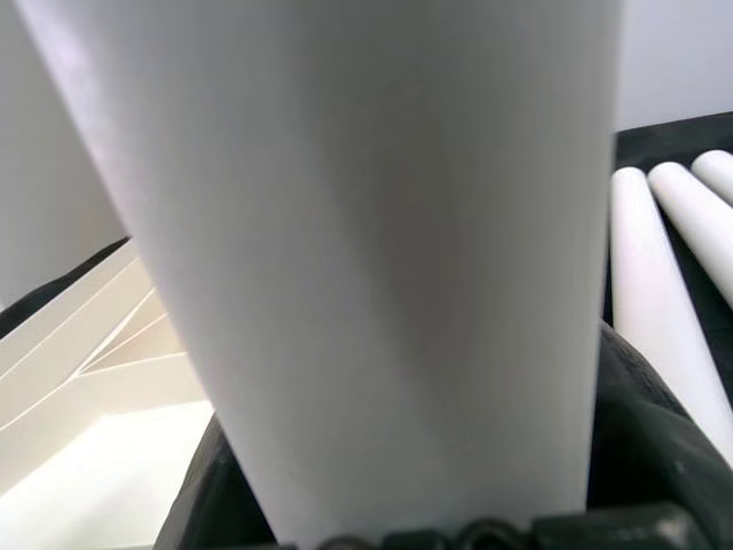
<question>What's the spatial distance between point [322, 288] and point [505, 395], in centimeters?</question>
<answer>Roughly 2.8 centimeters in a straight line.</answer>
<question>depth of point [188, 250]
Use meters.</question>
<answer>About 0.058 meters.</answer>
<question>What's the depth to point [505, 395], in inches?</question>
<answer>Around 2.4 inches.</answer>
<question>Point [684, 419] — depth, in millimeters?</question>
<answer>It's about 66 millimeters away.</answer>
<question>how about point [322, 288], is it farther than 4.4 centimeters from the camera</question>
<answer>yes</answer>
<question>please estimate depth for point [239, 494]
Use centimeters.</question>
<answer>I'd say 6.7 centimeters.</answer>
